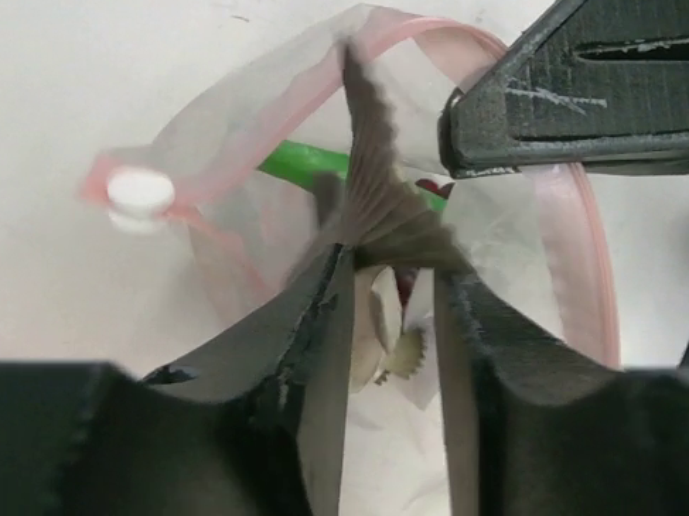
Q1. The gripper needs to line up with the grey fish; what side-to-side move does that take?
A1. 0.2 centimeters to the left

